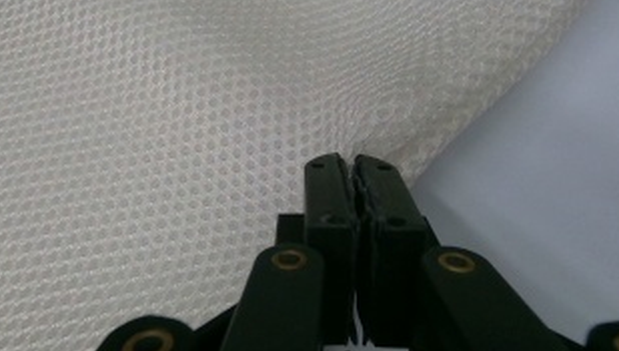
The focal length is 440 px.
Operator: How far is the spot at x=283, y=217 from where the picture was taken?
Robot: I'd estimate 9.0 cm.
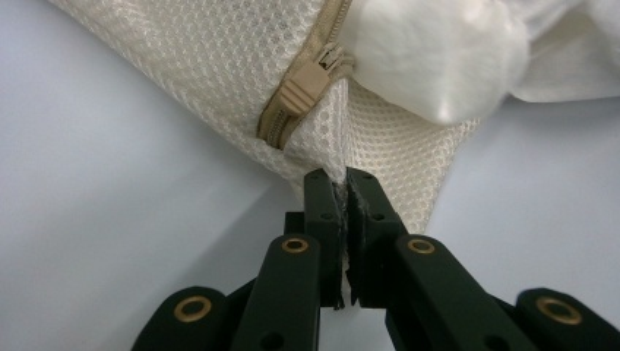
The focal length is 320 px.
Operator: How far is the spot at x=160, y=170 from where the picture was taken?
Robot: I'd estimate 12.2 cm.
